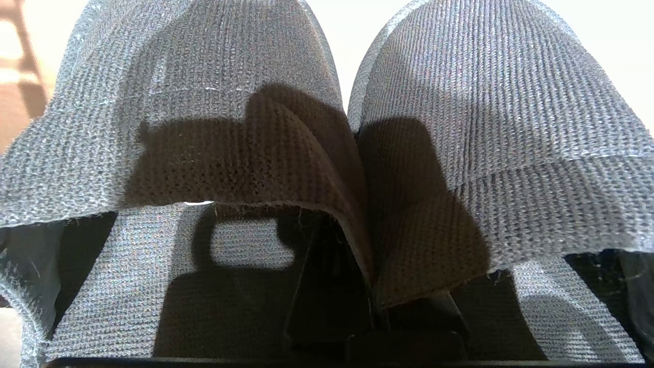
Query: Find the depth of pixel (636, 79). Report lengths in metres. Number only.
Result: 0.412
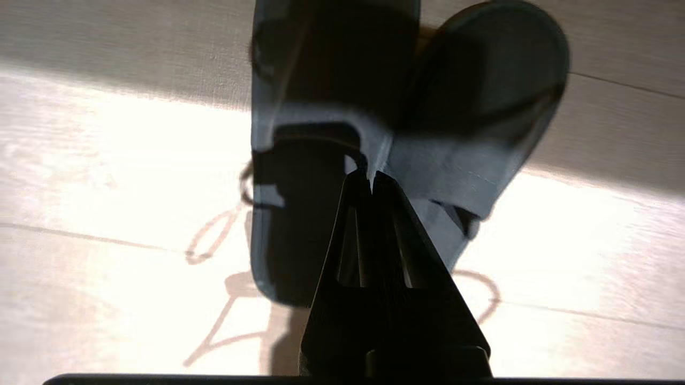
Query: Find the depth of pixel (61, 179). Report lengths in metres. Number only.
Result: 0.252
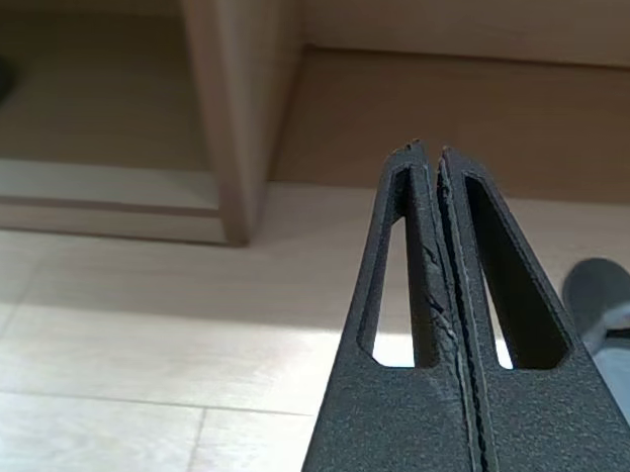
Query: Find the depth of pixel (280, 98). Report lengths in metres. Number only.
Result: 1.093
